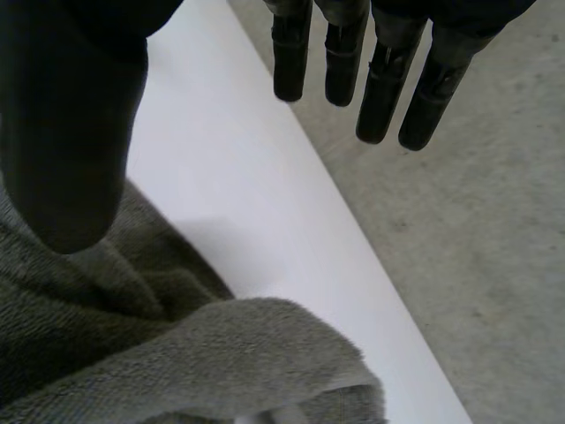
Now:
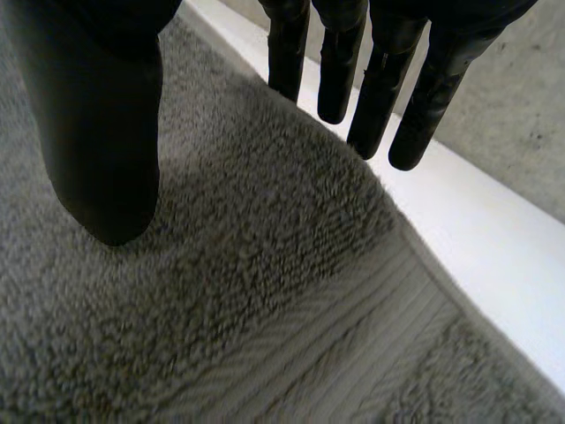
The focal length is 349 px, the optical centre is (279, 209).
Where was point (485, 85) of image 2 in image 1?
[386, 173]
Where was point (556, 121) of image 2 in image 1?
[415, 219]
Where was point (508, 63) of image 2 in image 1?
[405, 166]
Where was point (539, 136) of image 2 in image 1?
[403, 224]
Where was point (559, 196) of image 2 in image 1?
[398, 267]
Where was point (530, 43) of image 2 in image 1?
[420, 160]
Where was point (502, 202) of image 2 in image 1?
[361, 260]
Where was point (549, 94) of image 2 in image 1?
[418, 200]
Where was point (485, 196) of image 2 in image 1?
[351, 252]
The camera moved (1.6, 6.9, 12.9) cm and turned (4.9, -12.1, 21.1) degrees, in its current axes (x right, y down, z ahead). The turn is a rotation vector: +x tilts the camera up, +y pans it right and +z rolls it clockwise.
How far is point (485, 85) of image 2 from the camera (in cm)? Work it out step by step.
Match in image 1: (386, 173)
Lens distortion: small
Without the rotation = (386, 173) rotated by (-4.9, 12.1, -21.1) degrees = (453, 148)
Disparity in y = 148 - 85 = 63 px
Pixels from centre = 148 - 209 = -61 px
Depth = (focal length * move down - pixels from centre * move ahead) / disparity = (349 * 6.9 - (-61) * 12.9) / 63 = (2408.1 - (-786.9)) / 63 = 3195 / 63 = 50.7 cm
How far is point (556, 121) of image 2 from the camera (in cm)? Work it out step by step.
Match in image 1: (415, 219)
Lens distortion: small
Without the rotation = (415, 219) rotated by (-4.9, 12.1, -21.1) degrees = (507, 181)
Disparity in y = 181 - 121 = 60 px
Pixels from centre = 181 - 209 = -28 px
Depth = (focal length * move down - pixels from centre * move ahead) / disparity = (349 * 6.9 - (-28) * 12.9) / 60 = (2408.1 - (-361.2)) / 60 = 2769.3 / 60 = 46.2 cm
